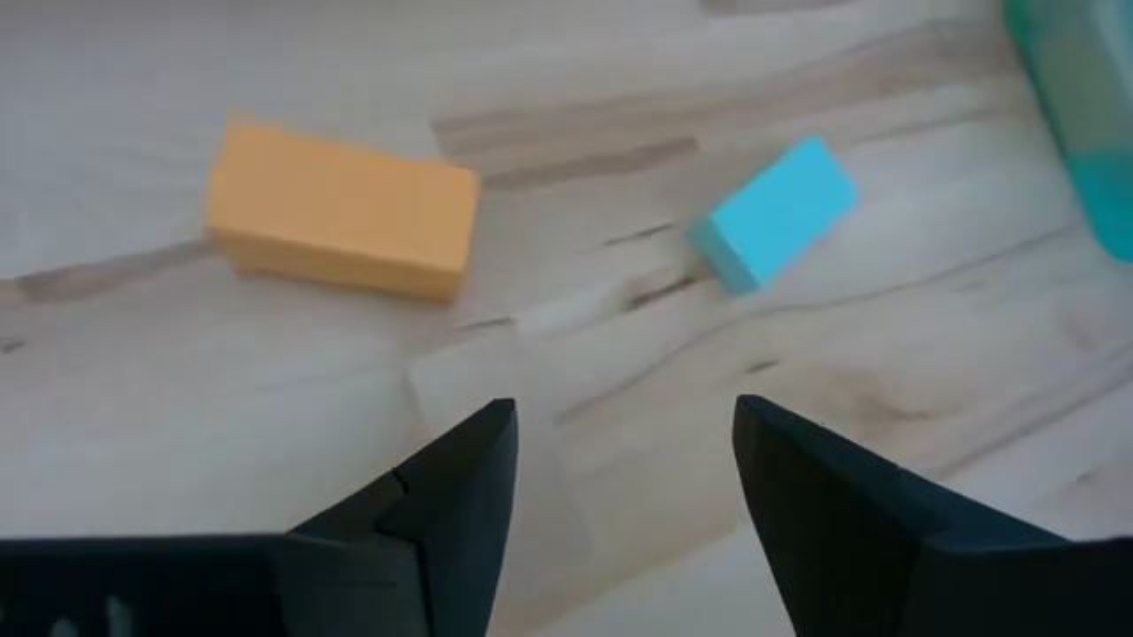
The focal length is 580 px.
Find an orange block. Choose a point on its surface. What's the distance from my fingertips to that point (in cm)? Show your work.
Where the fingertips would meet: pixel (625, 425), depth ≈ 11.0 cm
Orange block: pixel (346, 209), depth ≈ 14.0 cm
Forward = object depth - fingertip depth = 14.0 - 11.0 = 3.0 cm
Right of the fingertips ≈ -6.6 cm
Down from the fingertips ≈ -4.7 cm
Straight-line distance = √(forward² + right² + down²) = √(3.0² + (-6.6)² + (-4.7)²) = 8.6 cm
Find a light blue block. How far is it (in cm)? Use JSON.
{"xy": [776, 211], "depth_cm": 19.7}
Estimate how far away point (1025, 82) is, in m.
0.274
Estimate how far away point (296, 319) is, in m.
0.160
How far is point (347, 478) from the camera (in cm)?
15.6
